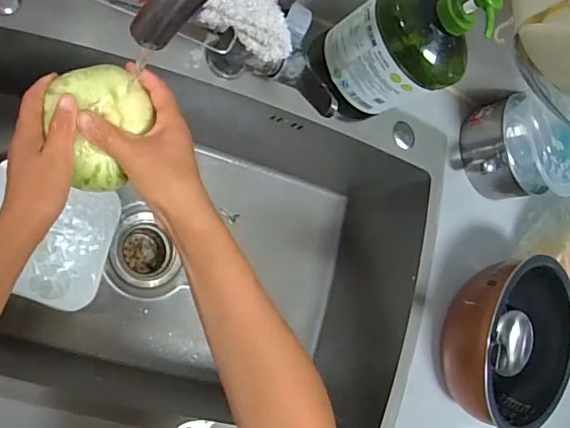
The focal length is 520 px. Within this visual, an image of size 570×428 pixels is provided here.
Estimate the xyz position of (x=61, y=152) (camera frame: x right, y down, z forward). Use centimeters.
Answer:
(-16.6, -4.8, 36.0)

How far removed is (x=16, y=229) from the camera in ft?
1.088

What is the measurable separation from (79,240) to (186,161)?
0.314m

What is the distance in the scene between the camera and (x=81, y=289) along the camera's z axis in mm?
621

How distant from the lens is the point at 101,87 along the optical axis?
1.277 feet

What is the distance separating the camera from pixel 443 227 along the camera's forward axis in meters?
0.681

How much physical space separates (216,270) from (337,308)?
442mm

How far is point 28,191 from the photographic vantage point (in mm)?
342

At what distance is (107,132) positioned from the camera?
375 mm

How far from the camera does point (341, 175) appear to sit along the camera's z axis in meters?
0.853

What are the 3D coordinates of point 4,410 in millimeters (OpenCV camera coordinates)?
(-264, 196, 422)

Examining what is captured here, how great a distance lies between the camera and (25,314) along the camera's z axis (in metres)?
0.601

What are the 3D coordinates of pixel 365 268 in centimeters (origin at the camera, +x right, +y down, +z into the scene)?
(12.2, 7.7, 75.6)

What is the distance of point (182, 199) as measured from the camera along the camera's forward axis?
0.381 m

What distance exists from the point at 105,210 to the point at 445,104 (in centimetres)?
49.9
